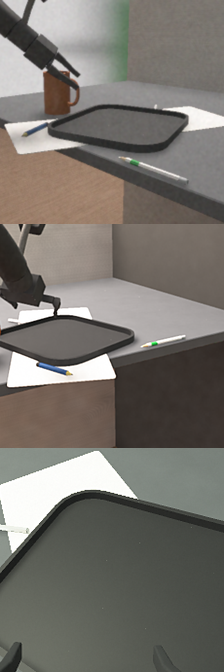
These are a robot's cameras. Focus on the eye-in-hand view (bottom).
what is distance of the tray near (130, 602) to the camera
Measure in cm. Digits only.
31
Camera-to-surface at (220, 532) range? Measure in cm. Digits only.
35
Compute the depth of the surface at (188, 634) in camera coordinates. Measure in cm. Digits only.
28
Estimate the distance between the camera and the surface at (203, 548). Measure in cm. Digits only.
34
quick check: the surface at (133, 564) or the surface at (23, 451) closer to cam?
surface at (133, 564)
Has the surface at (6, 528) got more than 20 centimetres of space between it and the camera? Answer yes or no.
yes
